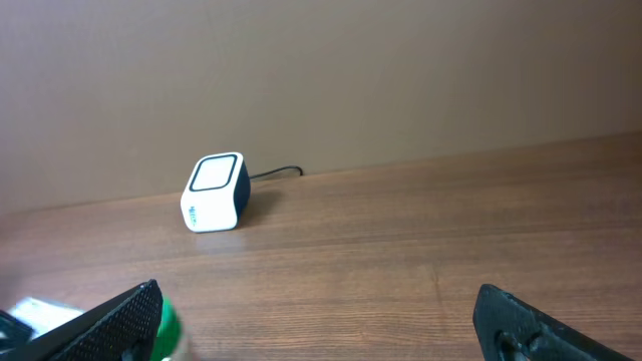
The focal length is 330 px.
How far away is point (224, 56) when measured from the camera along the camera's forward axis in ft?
1.852

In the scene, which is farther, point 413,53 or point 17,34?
point 17,34

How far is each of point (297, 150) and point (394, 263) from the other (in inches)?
12.78

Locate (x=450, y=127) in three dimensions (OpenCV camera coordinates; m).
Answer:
(0.238, -0.092, 0.582)

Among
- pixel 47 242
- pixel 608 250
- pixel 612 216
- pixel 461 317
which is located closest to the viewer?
pixel 461 317

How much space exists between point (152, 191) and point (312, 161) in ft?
1.182

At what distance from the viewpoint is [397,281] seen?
0.350 meters

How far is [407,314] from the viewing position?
1.013 ft

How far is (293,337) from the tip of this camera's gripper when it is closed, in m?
0.246

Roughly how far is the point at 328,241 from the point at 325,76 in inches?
11.38

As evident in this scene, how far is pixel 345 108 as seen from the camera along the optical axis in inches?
23.05

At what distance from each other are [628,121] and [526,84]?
0.621 ft

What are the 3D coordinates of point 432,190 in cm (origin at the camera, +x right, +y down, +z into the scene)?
(17.8, 1.7, 50.6)

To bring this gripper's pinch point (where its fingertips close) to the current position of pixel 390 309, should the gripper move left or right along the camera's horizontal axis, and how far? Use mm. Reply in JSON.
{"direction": "right", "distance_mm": 71}

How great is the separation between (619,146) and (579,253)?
308mm

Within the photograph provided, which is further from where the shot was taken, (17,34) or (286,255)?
(17,34)

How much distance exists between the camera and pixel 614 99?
0.533m

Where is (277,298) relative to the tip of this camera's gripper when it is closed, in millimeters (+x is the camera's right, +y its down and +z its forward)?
(-45, 97, 266)

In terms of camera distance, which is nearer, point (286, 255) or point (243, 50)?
point (286, 255)

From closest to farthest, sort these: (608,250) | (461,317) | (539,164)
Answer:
1. (461,317)
2. (608,250)
3. (539,164)

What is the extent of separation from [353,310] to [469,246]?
0.159 meters

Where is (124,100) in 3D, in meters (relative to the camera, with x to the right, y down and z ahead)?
(-0.370, -0.150, 0.619)

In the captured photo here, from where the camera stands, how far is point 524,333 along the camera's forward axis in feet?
0.238

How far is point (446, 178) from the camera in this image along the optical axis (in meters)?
0.530

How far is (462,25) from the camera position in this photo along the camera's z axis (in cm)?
50.5

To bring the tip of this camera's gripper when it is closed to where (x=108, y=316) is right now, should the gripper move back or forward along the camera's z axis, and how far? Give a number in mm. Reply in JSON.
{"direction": "back", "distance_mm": 23}

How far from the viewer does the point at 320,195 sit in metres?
0.563
